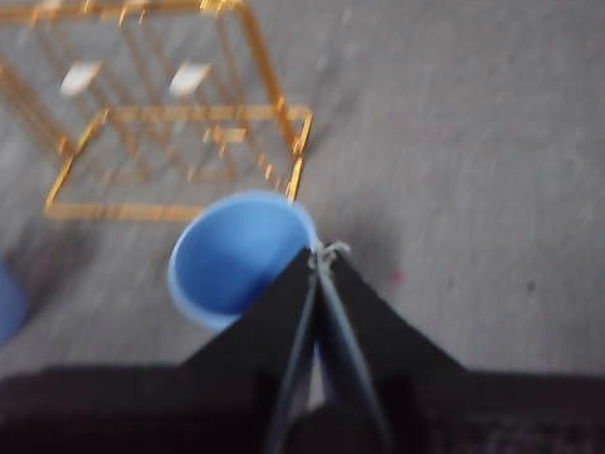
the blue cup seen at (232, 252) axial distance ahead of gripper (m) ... 0.211
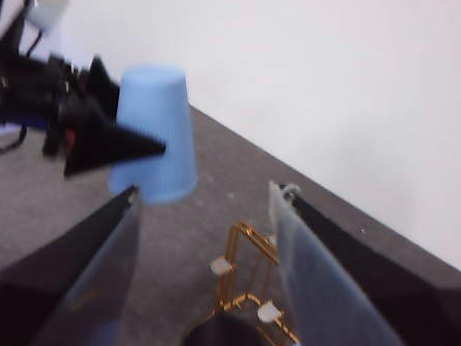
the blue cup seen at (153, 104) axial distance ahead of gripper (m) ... 0.238
